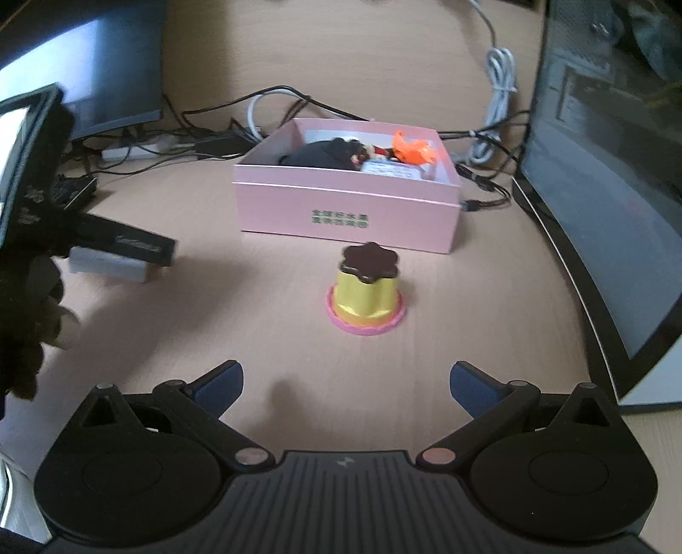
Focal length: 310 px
Input: what's the real distance the pink box @ [345, 205] to the yellow pudding toy @ [367, 290]
Round it. Tell me briefly.
Output: That's roughly 0.10 metres.
Input: Estimate depth: the yellow pudding toy @ [367, 290]. Round it. Tell me briefly.
Output: 0.19 metres.
Input: Estimate the camera's range to the pink box @ [345, 205]. Round it. Tell me briefly.
Output: Looks like 0.26 metres.
Input: ok so the spot at [520, 204] and the spot at [489, 423], which one is further away from the camera in this shot
Tell me briefly.
Output: The farther one is the spot at [520, 204].
Input: Where along the depth axis is the spot at [189, 257], counting from the camera? Round it. Tell me briefly.
Output: It's 0.27 metres away.
Input: what is distance between the spot at [416, 86] and the spot at [489, 423]
Round it. Tell me briefly.
Output: Roughly 0.49 metres.
Input: Distance, the spot at [244, 295] to the spot at [331, 18]? Round it. Tell me briefly.
Output: Just about 0.44 metres.
Input: What's the depth of the spot at [331, 18] in this frame? Round it. Tell me briefly.
Output: I'd say 0.36 metres.
